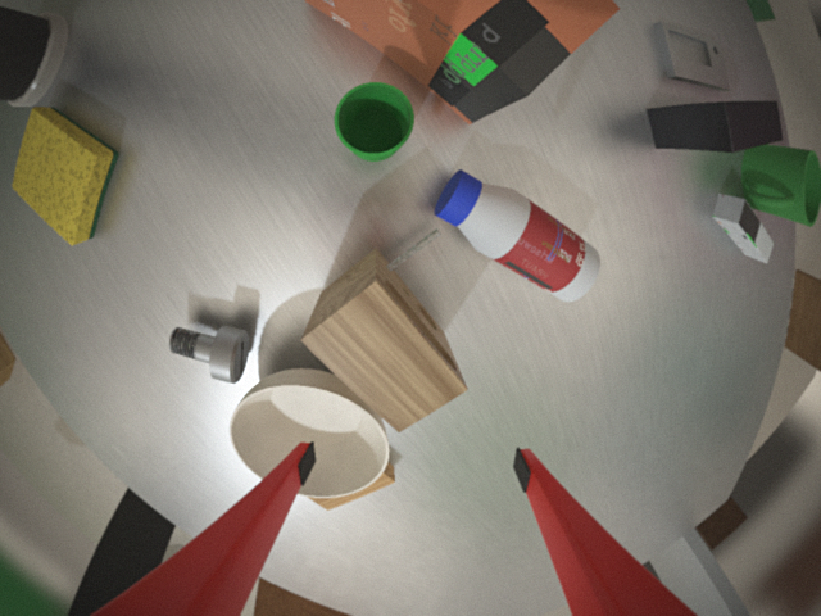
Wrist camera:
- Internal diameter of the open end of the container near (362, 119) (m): 0.03
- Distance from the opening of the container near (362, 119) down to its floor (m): 0.05
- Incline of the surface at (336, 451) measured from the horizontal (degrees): 47
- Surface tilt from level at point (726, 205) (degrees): 90
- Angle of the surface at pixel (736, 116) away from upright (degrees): 90
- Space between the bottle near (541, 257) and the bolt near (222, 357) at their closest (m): 0.14
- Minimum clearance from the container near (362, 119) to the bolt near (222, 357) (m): 0.13
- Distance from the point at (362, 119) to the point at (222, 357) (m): 0.17
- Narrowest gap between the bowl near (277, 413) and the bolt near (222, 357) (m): 0.01
